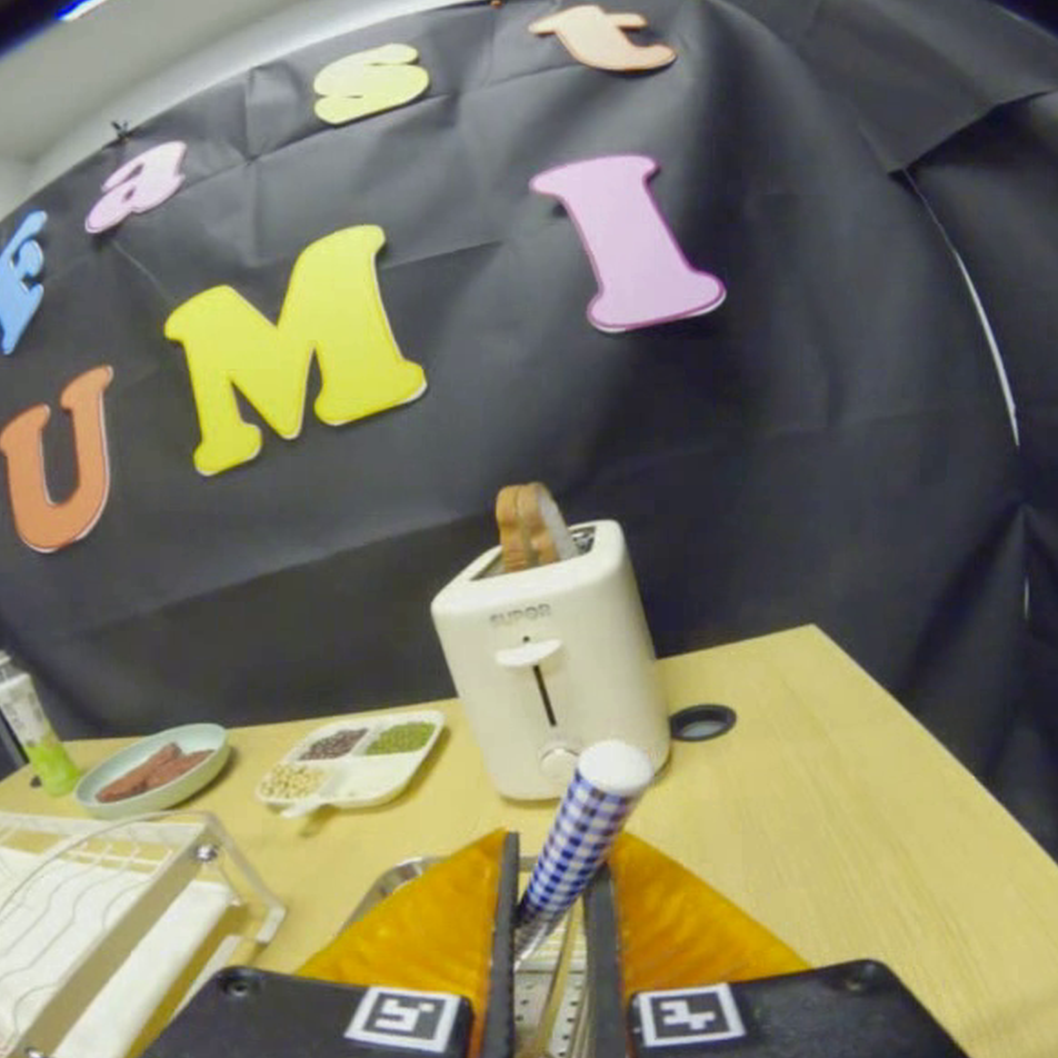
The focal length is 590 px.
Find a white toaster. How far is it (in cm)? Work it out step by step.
Location: (542, 626)
Edge pixels: (456, 691), (649, 638)
Apparent span = √((649 − 456)² + (691 − 638)²) = 200 px
Actual span ≈ 12.4 cm
Distance from the camera = focal length × actual span ÷ apparent span = 590 × 12.4 ÷ 200 = 36.6 cm
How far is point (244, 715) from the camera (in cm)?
71.0
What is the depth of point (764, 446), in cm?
60.5
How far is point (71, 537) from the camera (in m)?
0.661
